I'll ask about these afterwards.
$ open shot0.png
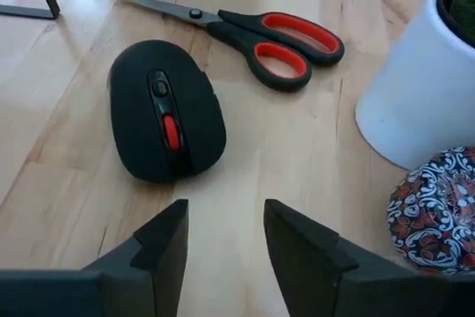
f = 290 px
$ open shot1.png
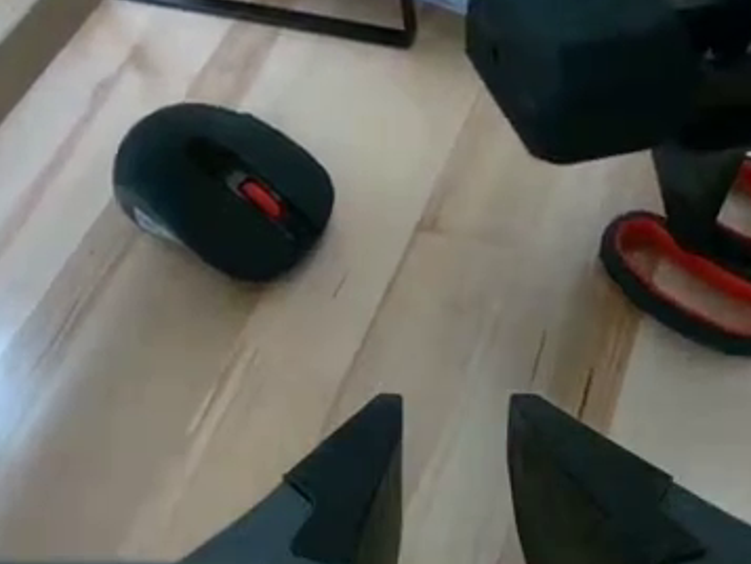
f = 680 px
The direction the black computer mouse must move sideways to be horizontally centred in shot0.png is right.
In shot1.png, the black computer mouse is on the left.
